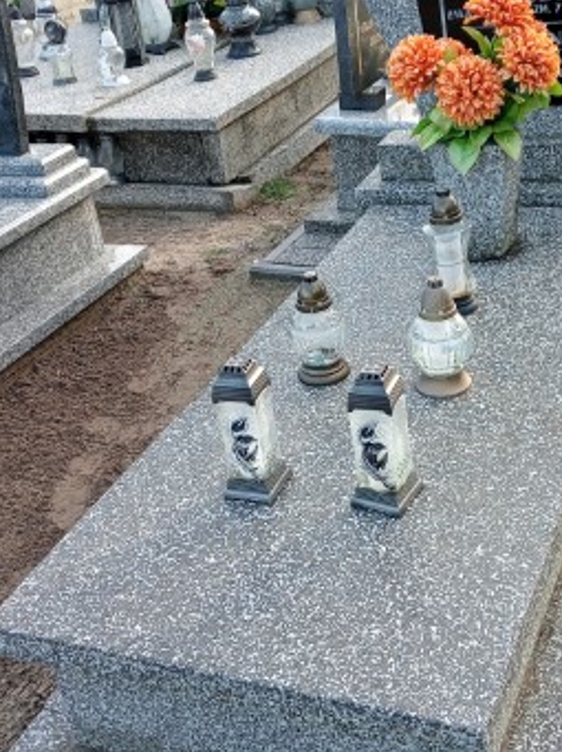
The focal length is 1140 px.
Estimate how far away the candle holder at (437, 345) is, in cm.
220.2
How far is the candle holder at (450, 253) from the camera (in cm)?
245.5
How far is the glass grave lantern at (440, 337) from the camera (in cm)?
220.2
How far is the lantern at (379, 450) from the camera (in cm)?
187.0
